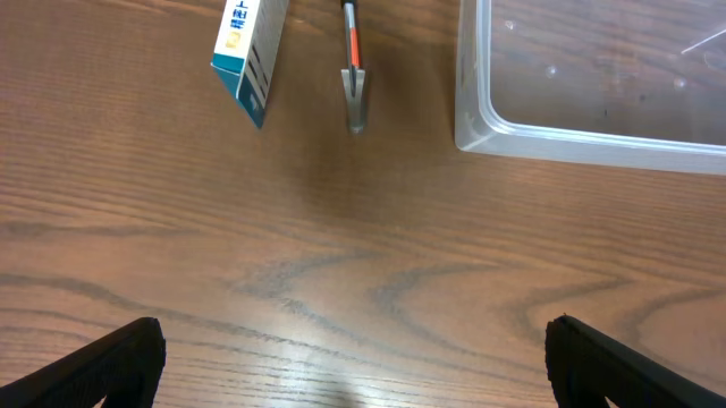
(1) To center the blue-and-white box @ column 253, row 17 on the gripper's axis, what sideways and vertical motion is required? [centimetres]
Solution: That's 7.2 cm to the left and 7.7 cm up.
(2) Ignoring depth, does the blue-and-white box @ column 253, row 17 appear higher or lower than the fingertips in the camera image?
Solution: The blue-and-white box @ column 253, row 17 is higher in the camera image.
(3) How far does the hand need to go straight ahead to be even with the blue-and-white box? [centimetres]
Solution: Around 19.6 cm to go.
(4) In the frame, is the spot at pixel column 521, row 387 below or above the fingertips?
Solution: In the frame, the spot at pixel column 521, row 387 is below the fingertips.
